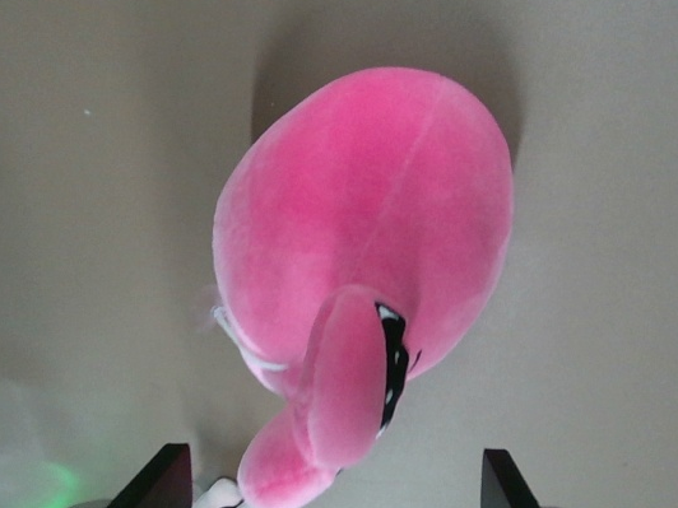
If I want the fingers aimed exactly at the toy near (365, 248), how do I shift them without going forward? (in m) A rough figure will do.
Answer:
right 0.01m; up 0.08m
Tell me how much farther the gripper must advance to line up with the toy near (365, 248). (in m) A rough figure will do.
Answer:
about 0.03m
